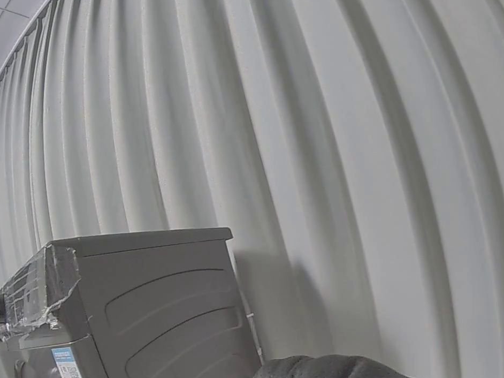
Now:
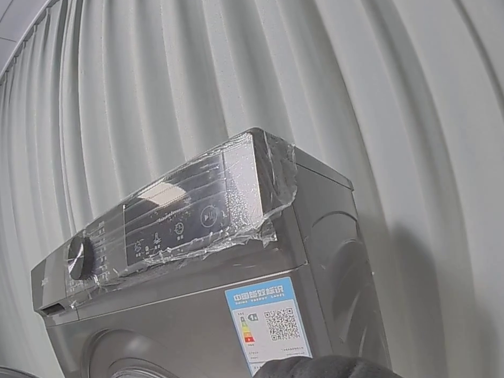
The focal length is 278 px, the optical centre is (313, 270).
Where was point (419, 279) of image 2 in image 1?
[315, 315]
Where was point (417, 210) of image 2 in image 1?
[307, 250]
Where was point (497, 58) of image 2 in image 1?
[400, 82]
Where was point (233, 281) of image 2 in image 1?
[55, 343]
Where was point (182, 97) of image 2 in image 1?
[117, 139]
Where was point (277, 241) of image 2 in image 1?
[59, 324]
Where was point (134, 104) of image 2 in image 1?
[85, 141]
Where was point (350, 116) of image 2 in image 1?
[252, 155]
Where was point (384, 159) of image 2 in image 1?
[281, 197]
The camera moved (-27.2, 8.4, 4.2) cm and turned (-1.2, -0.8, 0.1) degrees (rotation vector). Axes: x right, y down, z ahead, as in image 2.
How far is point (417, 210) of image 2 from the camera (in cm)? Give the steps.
In image 1: (307, 250)
Lens distortion: too large to triangulate
Estimated depth ≈ 67.9 cm
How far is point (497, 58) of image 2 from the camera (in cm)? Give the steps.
In image 1: (400, 82)
Lens distortion: too large to triangulate
Estimated depth ≈ 55.6 cm
